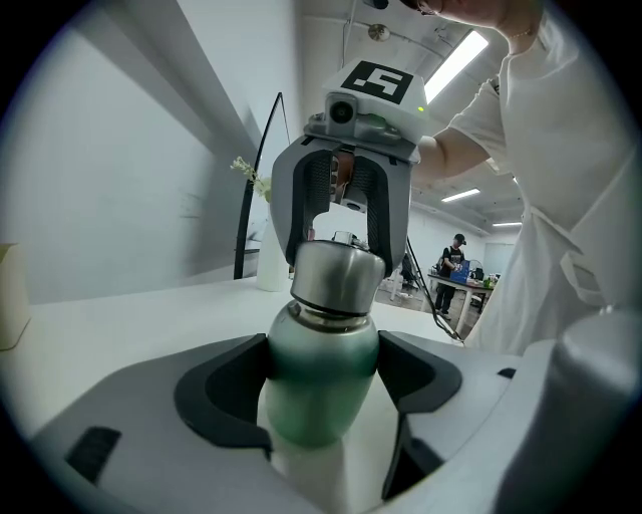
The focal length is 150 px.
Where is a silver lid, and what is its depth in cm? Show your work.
Pixel: (337, 277)
Opposite edges: (328, 311), (345, 244)
Apparent span = sqrt((345 - 328)**2 + (311 - 244)**2) = 69 px
Physical span ~ 3.7 cm
Distance = focal length * physical span / apparent span = 150 * 3.7 / 69 = 8.0 cm
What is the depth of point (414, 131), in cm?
9.5
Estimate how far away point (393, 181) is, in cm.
9.9
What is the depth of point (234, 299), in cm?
29.7
